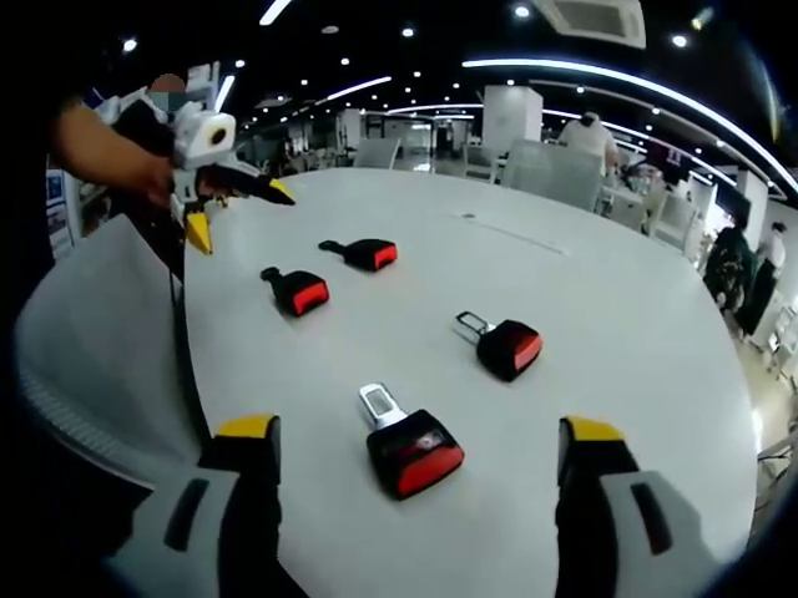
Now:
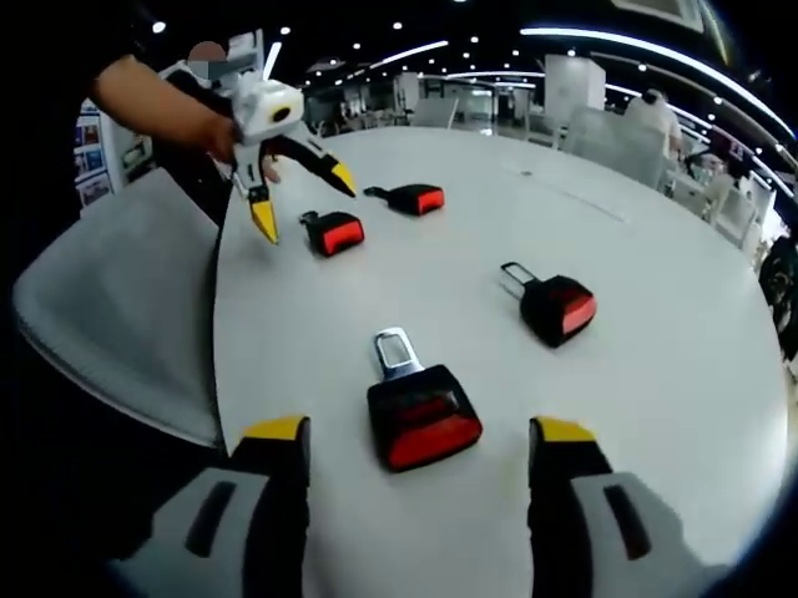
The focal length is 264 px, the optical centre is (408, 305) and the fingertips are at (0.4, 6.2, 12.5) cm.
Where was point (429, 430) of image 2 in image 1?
[422, 462]
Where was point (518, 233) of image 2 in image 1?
[466, 279]
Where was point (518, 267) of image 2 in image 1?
[471, 316]
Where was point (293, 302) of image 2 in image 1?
[273, 361]
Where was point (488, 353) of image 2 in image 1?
[454, 394]
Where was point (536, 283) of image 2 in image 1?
[488, 329]
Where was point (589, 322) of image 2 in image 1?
[536, 356]
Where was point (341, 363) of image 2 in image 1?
[332, 417]
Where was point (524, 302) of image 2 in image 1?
[479, 347]
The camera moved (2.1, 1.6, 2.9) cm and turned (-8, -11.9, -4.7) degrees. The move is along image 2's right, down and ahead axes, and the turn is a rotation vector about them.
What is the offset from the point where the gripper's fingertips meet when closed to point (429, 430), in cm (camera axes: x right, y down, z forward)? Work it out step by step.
Same point in image 1: (422, 462)
Lens distortion: large, but it mostly cancels out here
Without the rotation = (422, 462) rotated by (8, 11.9, 4.7) degrees = (464, 422)
Parallax in x = 464 − 429 = 35 px
Pixels from centre = 464 − 408 = 56 px
Depth = (focal length × move right − pixels from centre × move ahead) / parallax = (264 × 2.1 − 56 × 2.9) / 35 = (554.4 − 162.4) / 35 = 392 / 35 = 11.2 cm
Right of the camera ≈ 1.0 cm
Down from the camera ≈ 5.7 cm
From the fingertips = (right, down, depth) − fingertips = (1.0, 5.7, 11.2) − (0.4, 6.2, 12.5) = (0.6, -0.5, -1.3) cm
Between the fingers? yes
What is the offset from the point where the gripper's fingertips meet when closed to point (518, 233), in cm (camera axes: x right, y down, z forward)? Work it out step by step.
Same point in image 1: (466, 279)
Lens distortion: too large to triangulate
Depth by eye ≈ 28.5 cm
Right of the camera ≈ 13.0 cm
Down from the camera ≈ -8.6 cm
From the fingertips = (right, down, depth) − fingertips = (13.0, -8.6, 28.5) − (0.4, 6.2, 12.5) = (12.6, -14.8, 16.0) cm
Between the fingers? no
